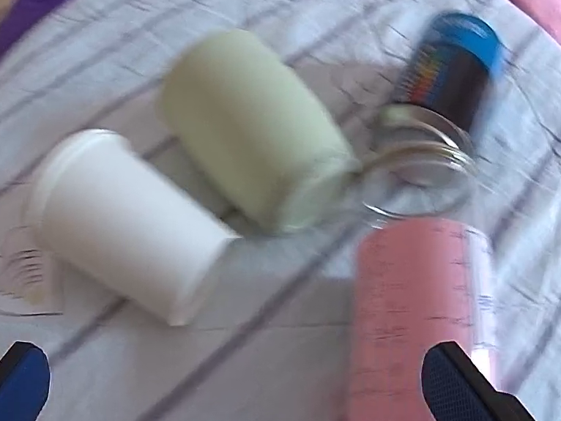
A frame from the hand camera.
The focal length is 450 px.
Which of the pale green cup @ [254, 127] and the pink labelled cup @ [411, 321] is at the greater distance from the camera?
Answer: The pale green cup
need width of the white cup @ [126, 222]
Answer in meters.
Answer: Approximately 0.061 meters
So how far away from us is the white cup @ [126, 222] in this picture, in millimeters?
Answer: Approximately 200 millimeters
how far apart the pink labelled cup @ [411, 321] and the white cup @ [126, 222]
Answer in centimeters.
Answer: Approximately 12.9 centimeters
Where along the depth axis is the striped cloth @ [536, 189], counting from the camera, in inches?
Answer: Approximately 9.5 inches
